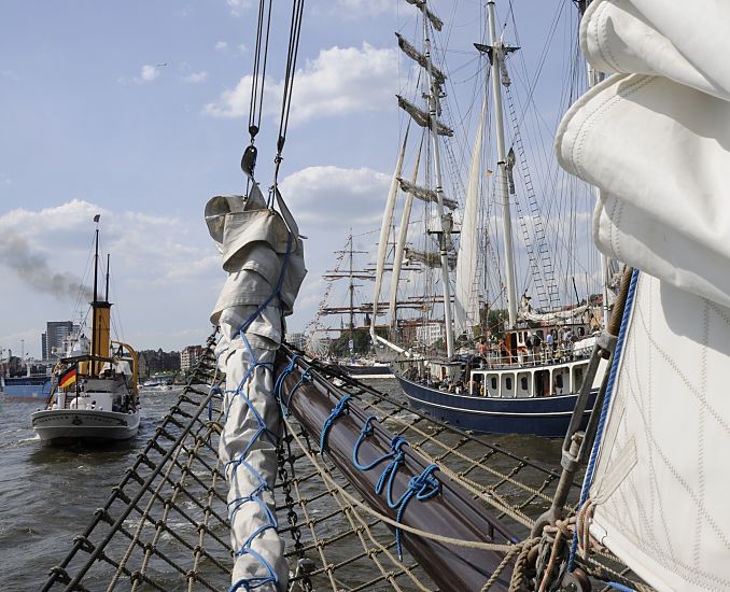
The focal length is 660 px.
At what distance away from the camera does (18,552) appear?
9.03 m

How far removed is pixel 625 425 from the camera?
1236mm

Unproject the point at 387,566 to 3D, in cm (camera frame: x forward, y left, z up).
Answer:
(746, -25, -306)

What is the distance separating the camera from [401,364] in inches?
1430

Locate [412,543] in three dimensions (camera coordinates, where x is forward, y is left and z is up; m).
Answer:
(1.90, -0.14, -0.71)

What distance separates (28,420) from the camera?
30453 millimetres

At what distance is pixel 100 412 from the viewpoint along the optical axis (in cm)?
1739

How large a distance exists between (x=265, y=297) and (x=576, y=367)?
14697mm

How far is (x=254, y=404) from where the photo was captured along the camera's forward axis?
3.10m

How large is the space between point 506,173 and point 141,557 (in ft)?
61.7

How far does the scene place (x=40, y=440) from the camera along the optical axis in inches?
762

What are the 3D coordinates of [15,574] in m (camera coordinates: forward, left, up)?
(8.13, 4.31, -3.43)

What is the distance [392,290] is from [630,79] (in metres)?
33.2

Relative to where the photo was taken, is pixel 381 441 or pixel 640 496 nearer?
pixel 640 496

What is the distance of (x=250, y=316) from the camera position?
3.46 m

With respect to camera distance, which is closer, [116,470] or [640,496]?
[640,496]

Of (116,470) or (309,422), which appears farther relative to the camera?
(116,470)

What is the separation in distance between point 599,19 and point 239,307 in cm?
270

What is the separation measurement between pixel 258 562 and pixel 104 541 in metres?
0.79

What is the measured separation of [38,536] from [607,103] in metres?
11.0

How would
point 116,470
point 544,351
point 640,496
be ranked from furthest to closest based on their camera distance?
point 544,351 → point 116,470 → point 640,496

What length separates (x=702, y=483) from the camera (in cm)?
99

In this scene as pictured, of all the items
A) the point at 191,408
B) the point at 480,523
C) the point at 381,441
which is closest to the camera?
the point at 480,523
